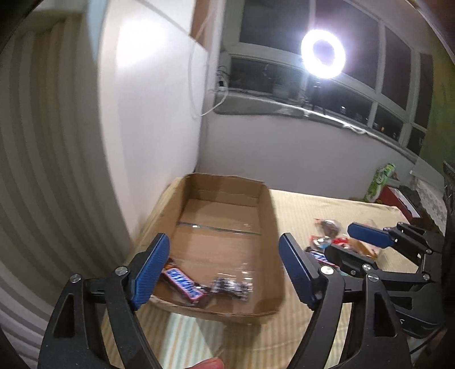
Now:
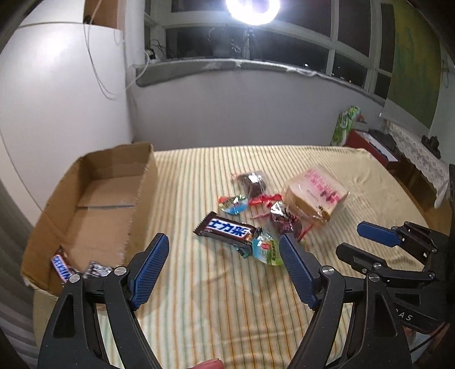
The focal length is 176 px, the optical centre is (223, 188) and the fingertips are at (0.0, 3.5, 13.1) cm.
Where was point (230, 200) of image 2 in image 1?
[320, 239]
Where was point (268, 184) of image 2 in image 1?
[338, 229]
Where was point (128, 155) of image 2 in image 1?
[237, 186]
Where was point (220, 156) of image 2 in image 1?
[303, 202]
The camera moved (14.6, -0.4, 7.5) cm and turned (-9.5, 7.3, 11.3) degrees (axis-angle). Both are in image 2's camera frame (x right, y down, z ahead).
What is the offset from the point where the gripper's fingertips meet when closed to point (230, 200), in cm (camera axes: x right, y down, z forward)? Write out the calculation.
Match in image 1: (320, 239)
Lens distortion: too large to triangulate
Estimated depth ~ 24.1 cm
Right of the camera = (x - centre x) * depth / focal length = (230 - 223) * 24.1 / 176 = 1.0 cm
Down from the camera = (y - centre y) * depth / focal length = (200 - 188) * 24.1 / 176 = 1.6 cm
From the fingertips = (right, down, depth) - fingertips = (1.0, 1.6, 24.1) - (0.0, 3.5, 13.1) = (1.0, -1.9, 11.0) cm
Would closing now pinch that exact spot? no
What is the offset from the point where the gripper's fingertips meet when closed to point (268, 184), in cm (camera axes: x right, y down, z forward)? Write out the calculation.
Match in image 1: (338, 229)
Lens distortion: too large to triangulate
Estimated depth ~ 29.1 cm
Right of the camera ~ 7.6 cm
Down from the camera ~ -0.8 cm
From the fingertips = (right, down, depth) - fingertips = (7.6, -0.8, 29.1) - (0.0, 3.5, 13.1) = (7.6, -4.3, 16.0) cm
Would closing now pinch that exact spot? no
